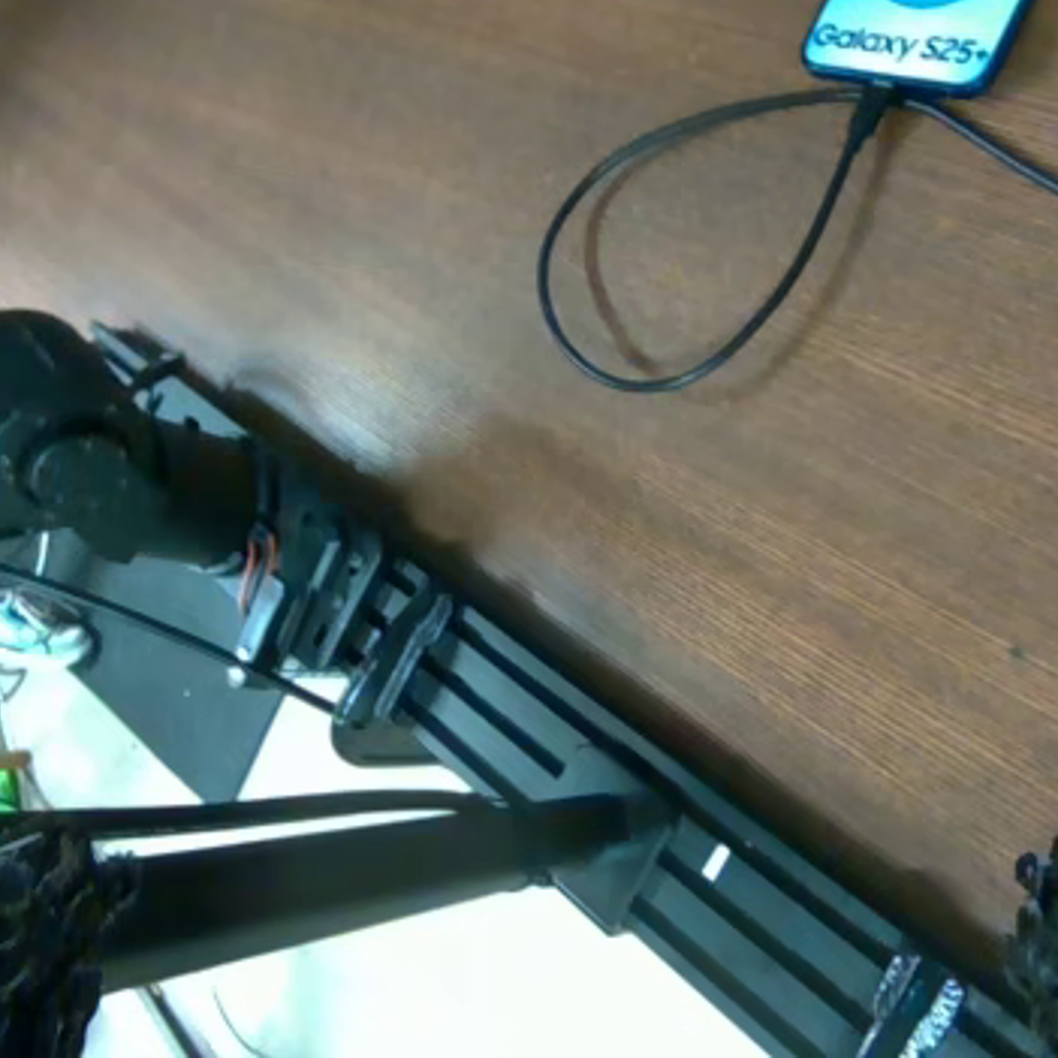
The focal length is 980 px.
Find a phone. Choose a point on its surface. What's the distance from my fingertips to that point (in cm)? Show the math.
Where the fingertips would meet: pixel (574, 873), depth ≈ 9.5 cm
Phone: pixel (908, 28), depth ≈ 34.9 cm
Forward = object depth - fingertip depth = 34.9 - 9.5 = 25.4 cm
Right of the fingertips ≈ 12.0 cm
Down from the fingertips ≈ -20.9 cm
Total distance = √(forward² + right² + down²) = √(25.4² + 12.0² + (-20.9)²) = 35.0 cm
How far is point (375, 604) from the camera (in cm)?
42.6
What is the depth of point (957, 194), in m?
0.343
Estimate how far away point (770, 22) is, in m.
0.396
